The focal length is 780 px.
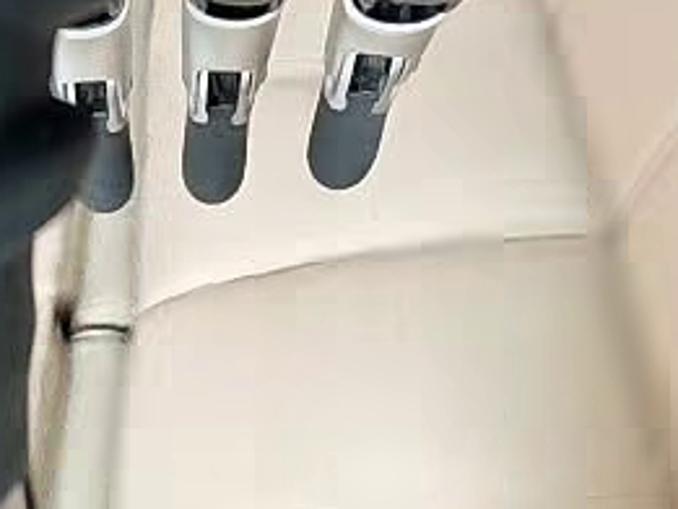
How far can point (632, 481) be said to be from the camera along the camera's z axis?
1.693 ft

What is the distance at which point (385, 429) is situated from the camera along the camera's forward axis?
558 mm

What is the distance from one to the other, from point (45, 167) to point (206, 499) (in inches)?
21.36

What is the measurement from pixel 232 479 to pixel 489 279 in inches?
9.24

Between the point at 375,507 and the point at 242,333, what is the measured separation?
6.76 inches

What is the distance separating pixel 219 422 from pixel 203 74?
46.5 centimetres

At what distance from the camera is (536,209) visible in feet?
2.07

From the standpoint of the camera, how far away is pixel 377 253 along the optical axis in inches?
25.03

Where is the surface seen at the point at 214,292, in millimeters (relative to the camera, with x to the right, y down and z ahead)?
(-105, 33, 667)

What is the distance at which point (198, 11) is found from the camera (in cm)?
14.8

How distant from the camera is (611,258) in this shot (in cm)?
60.0

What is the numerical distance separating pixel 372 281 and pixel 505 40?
0.24 metres

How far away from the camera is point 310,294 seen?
2.073ft

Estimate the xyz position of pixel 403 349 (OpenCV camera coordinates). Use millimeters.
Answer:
(44, 69, 588)

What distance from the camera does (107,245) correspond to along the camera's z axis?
0.74 meters

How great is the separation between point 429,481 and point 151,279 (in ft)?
1.01

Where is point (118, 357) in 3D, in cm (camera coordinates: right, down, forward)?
(-19.8, 9.5, 69.0)

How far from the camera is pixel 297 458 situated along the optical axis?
0.56 meters

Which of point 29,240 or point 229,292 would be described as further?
point 229,292
